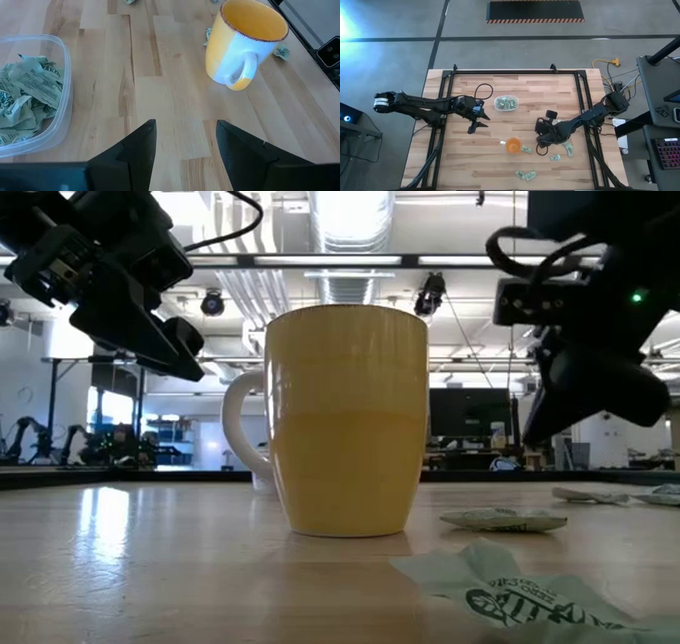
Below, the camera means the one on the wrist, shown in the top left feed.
The approach depth from the fingertips to the tub at column 32, row 101 is about 74 millimeters.
The approach depth from the fingertips to the cup at column 244, row 43 is about 104 millimeters.
Lining my fingers up with the tub at column 32, row 101 takes a sideways move of 161 millimeters to the left.
Seen from the wrist camera, the cup at column 244, row 43 sits off the gripper axis vertically, at 47 millimeters up.
With the gripper as reference, the cup at column 244, row 43 sits to the right.
